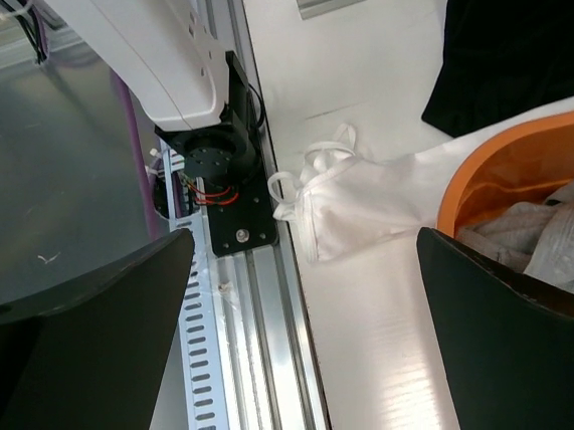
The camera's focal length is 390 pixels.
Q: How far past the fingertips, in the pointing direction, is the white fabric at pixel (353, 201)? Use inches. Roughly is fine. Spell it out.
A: five inches
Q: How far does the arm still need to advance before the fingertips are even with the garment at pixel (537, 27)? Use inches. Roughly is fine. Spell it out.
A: twelve inches
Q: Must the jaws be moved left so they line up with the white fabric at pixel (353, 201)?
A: no
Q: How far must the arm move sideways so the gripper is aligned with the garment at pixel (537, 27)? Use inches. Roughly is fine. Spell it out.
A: right by nine inches
